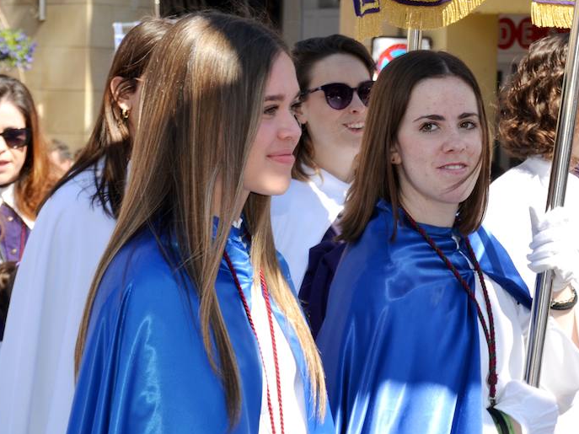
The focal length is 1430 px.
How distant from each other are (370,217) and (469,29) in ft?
35.0

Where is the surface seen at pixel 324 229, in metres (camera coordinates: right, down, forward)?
(0.11, 0.04, 4.45)

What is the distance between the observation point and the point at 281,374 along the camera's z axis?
8.79 feet

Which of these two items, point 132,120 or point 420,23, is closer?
point 132,120

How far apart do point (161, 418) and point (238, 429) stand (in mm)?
145

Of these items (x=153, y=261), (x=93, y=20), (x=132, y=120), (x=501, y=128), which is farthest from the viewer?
(x=93, y=20)

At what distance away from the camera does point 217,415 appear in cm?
239

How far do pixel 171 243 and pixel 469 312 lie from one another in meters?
1.09

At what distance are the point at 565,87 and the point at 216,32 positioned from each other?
1.27 metres

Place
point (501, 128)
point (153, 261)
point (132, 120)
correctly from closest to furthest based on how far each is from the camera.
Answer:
point (153, 261) → point (132, 120) → point (501, 128)

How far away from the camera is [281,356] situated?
2.70 meters

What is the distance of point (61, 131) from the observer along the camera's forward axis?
16486mm

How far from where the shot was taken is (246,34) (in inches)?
102

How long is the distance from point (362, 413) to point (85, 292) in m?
0.69

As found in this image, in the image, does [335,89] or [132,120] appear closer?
[132,120]

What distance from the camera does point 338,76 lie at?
454cm

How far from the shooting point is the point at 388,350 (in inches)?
127

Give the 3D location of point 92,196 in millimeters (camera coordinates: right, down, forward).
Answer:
(-460, -48, 3389)

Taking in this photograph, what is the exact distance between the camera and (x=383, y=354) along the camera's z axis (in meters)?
3.23

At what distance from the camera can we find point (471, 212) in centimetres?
354

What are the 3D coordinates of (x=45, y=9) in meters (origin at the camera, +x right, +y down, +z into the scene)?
(-2.78, -2.37, 16.46)

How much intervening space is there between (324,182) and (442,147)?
129 centimetres
